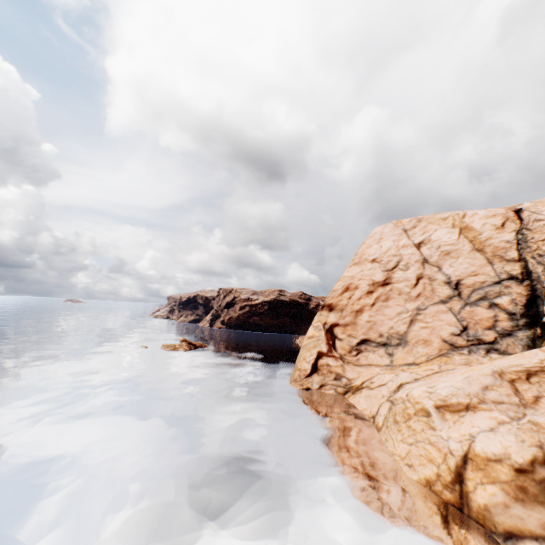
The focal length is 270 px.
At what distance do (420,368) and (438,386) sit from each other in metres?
12.6

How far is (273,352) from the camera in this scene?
59.0 metres

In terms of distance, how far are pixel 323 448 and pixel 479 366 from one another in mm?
13918

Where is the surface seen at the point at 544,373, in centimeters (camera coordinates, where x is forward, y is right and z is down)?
(1831, 1828, 678)

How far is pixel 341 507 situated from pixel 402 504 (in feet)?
11.6

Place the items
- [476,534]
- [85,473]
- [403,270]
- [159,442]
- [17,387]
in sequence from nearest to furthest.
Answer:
[476,534] → [85,473] → [159,442] → [17,387] → [403,270]

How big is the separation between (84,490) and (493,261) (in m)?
46.3

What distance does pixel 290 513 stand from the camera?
1374 cm

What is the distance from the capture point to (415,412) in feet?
65.8

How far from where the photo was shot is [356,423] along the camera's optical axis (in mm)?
24891

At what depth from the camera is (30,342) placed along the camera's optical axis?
173 ft

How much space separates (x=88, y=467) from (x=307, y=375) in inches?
967

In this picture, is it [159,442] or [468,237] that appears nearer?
[159,442]

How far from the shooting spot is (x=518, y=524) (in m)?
12.8

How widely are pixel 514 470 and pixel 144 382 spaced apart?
3372 centimetres

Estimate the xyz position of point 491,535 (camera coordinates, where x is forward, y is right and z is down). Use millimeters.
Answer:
(13156, 10587, 12683)

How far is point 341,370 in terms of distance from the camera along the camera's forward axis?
35.5m

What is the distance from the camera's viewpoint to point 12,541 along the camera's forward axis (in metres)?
11.3

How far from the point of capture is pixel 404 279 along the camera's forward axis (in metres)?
43.5

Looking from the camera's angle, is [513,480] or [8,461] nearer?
[513,480]

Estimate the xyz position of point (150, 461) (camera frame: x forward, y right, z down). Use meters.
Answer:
(17.27, -7.74, 12.01)

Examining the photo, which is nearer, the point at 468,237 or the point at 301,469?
the point at 301,469

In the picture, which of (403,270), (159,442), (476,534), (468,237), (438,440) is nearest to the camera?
(476,534)
